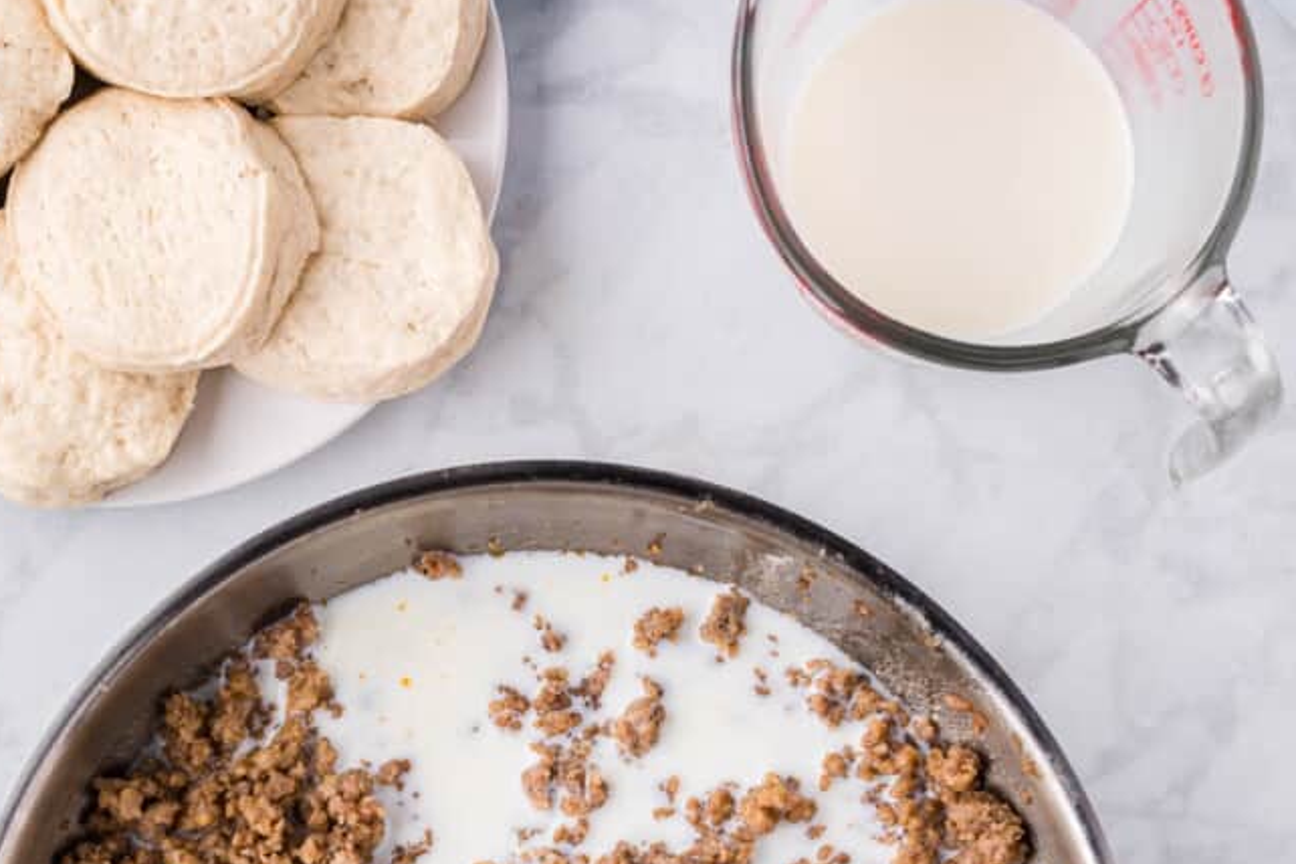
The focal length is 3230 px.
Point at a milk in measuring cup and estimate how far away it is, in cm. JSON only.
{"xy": [959, 162], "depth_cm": 74.0}
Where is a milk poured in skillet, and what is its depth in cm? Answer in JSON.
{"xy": [489, 816], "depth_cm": 79.0}
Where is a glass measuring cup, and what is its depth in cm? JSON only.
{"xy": [1111, 7], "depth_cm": 75.1}
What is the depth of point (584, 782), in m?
0.788
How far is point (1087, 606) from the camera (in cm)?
80.4
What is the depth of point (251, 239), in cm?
73.6
